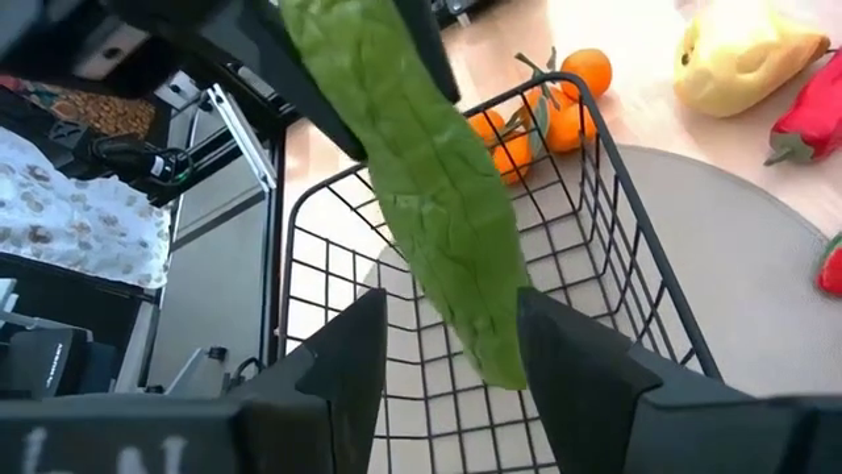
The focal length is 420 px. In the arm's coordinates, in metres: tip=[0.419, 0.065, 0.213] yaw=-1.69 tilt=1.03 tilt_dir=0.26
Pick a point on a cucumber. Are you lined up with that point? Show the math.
Cucumber: pixel (434, 198)
Spot straight below the gripper: (515, 351)
Error right in the image ≈ -0.002 m
Error up in the image ≈ 0.034 m
Image right, in the arm's axes = (cos(yaw), sin(yaw)) = (cos(-1.69), sin(-1.69)) = (-0.119, -0.993)
Image up, in the arm's axes = (-sin(yaw), cos(yaw)) = (0.993, -0.119)
Move = error right × image right + error up × image up = -0.002 × (-0.119, -0.993) + 0.034 × (0.993, -0.119) = (0.034, -0.002) m
Goal = tip + move = (0.419, 0.065) + (0.034, -0.002) = (0.453, 0.063) m
Length of the move = √(0.034² + (-0.002)²) = 0.034 m
Lined up (within 0.02 m)? 0.034 ≥ 0.02, so no
